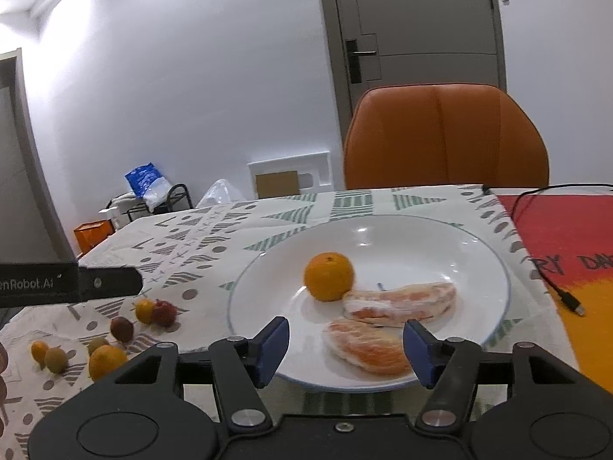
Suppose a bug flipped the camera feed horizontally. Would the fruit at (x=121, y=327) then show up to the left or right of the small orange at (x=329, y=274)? Right
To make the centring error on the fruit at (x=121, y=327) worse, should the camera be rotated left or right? Right
